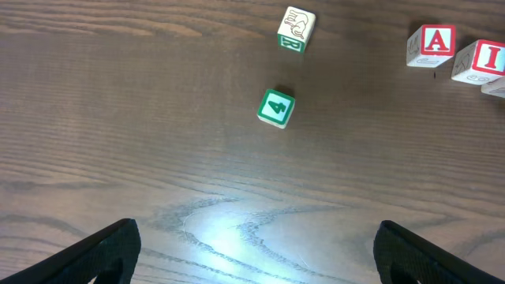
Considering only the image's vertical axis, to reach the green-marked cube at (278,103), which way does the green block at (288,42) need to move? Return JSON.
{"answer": "down"}
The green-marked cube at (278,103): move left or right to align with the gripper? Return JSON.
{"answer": "left"}
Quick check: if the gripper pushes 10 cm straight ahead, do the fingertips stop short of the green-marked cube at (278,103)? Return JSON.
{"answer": true}
